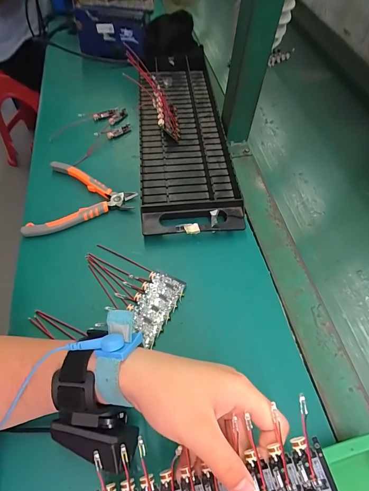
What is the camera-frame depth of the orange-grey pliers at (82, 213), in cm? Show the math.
Edges: (51, 162), (135, 197)
Actual span across the line of sight ≈ 12.9 cm
Span in the image = √((135 − 51)² + (197 − 162)²) = 91 px
Focal length ≈ 300 px
Distance from the camera = focal length × actual span / span in the image = 300 × 12.9 / 91 = 42.5 cm
